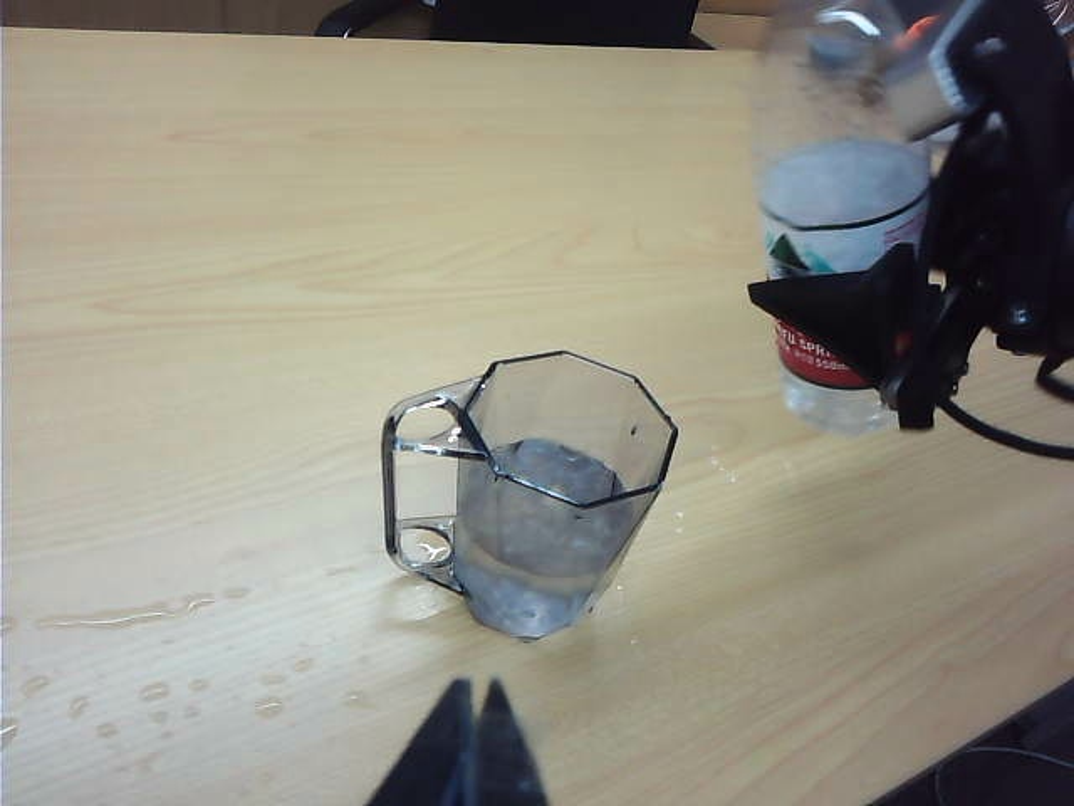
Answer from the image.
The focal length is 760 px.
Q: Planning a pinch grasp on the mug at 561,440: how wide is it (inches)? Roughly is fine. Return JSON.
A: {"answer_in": 4}
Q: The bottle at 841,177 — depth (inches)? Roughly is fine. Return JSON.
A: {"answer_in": 12}
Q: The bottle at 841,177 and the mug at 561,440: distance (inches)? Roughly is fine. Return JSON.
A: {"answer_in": 6}
